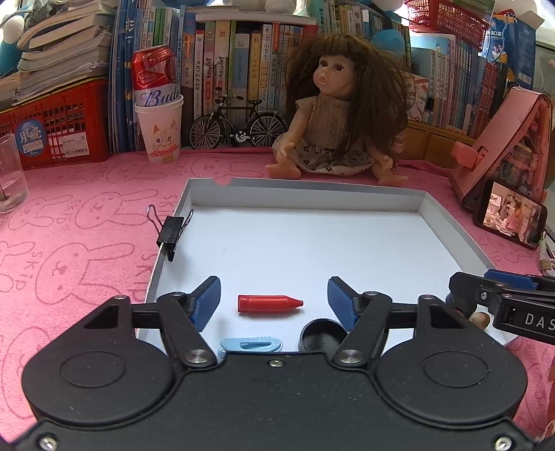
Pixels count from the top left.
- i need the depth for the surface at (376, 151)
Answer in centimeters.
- Around 36.5 centimeters.
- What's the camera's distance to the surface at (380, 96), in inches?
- Somewhere near 12.1 inches.
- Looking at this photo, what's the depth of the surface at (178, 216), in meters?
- 0.204 meters from the camera.
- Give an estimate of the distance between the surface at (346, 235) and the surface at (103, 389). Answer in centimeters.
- ~25.4 centimeters
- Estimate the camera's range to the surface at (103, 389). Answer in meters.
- I'd say 0.039 meters.
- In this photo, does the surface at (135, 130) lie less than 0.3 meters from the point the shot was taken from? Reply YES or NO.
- NO
